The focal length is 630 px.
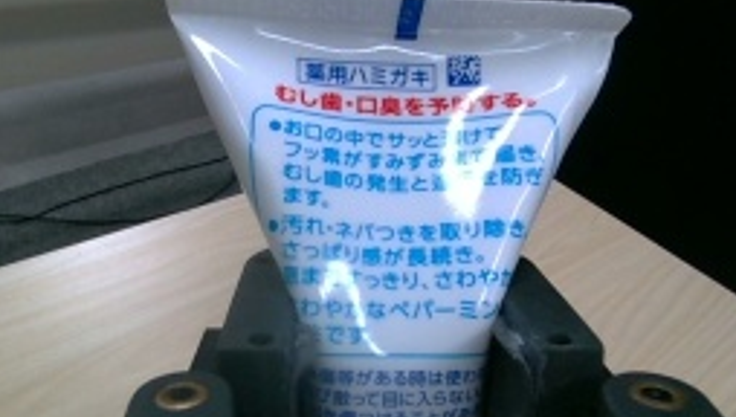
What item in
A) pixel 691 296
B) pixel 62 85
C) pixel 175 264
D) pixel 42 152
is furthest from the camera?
pixel 62 85

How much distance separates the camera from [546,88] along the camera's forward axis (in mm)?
91

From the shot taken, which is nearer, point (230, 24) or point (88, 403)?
point (230, 24)

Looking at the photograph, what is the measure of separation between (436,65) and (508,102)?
0.011 metres

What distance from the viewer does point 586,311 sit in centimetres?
43.9

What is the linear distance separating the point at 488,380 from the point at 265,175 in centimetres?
4.3

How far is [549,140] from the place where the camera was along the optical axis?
0.299 feet

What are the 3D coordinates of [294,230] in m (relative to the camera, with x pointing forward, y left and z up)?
(0.086, 0.010, -0.003)

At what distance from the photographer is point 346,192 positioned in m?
0.086

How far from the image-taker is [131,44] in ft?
4.794

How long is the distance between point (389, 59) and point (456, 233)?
2.6cm

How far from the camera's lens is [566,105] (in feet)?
0.301

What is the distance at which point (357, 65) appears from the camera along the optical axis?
8.8 cm

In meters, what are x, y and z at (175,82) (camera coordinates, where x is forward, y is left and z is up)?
(1.851, 0.570, 0.370)

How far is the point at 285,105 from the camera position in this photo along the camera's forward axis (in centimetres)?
8.8

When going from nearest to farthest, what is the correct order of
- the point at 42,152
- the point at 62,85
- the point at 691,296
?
the point at 691,296, the point at 42,152, the point at 62,85

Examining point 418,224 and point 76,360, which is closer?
point 418,224

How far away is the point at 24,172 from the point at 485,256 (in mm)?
1652

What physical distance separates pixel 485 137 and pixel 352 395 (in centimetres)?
4.0

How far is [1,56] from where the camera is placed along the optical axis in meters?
1.268

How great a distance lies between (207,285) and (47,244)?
110.8 cm

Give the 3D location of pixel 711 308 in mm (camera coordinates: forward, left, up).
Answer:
(467, -248, -73)

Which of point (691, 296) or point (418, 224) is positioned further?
point (691, 296)
